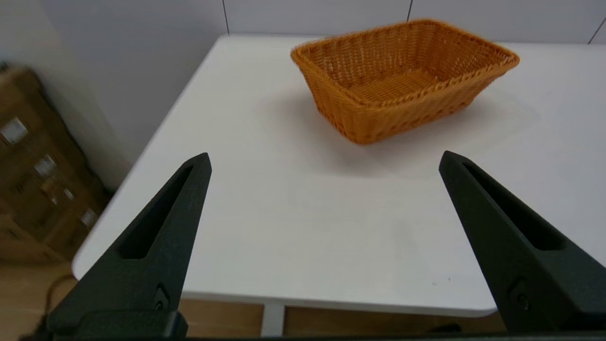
**Question:** Give me the depth of pixel (559, 112). (Unit: centimeters) Tell me briefly.
**Answer:** About 49.1 cm.

**Question:** What depth does the camera see pixel (240, 102) at in centimeters? Tell me briefly.
**Answer:** Somewhere near 49.4 cm.

**Question:** How far off is pixel (190, 280) from whoever took this picture in centimeters? Tell me briefly.
**Answer:** The camera is 28.8 cm from pixel (190, 280).

**Question:** Which object lies further away from the lens, pixel (588, 293) or pixel (257, 102)? Tell me briefly.
**Answer:** The farther one is pixel (257, 102).

**Question:** Pixel (151, 177) vs pixel (221, 246), which is nearer the lens? Tell me briefly.
**Answer:** pixel (221, 246)

**Question:** I'd like to know the distance between pixel (221, 246) and pixel (240, 102). (Unit: centimeters) Tell me briefly.
**Answer:** Straight line: 26.3 cm.

**Question:** Estimate, in the real 3D scene, the distance from pixel (257, 102) to pixel (190, 280). (Unit: centimeters) Tell me briefly.
**Answer:** It's about 30.1 cm.

